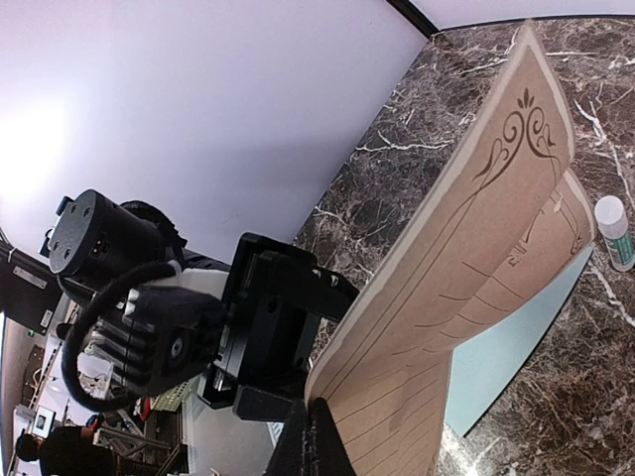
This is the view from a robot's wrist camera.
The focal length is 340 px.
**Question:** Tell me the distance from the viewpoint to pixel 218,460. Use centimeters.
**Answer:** 60 cm.

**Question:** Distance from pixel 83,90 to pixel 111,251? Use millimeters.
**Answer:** 626 mm.

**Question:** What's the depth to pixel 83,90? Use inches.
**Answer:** 22 in.

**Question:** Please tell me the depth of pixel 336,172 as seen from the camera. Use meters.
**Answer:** 0.80 m.

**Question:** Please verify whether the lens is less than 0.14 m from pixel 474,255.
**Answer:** Yes.

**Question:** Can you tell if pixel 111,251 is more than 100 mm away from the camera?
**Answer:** Yes.

